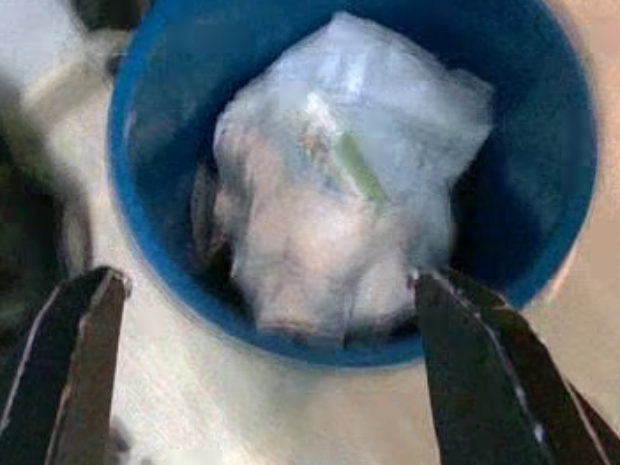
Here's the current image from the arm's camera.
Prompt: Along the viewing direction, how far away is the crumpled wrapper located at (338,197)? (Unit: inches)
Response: 22.4 in.

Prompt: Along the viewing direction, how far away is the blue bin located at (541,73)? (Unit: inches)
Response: 19.6 in.

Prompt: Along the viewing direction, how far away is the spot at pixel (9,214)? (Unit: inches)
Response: 22.7 in.

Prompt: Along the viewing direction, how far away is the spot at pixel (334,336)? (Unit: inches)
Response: 21.4 in.

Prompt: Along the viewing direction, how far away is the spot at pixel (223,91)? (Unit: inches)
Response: 23.6 in.

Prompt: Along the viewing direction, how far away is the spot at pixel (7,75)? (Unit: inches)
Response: 23.4 in.

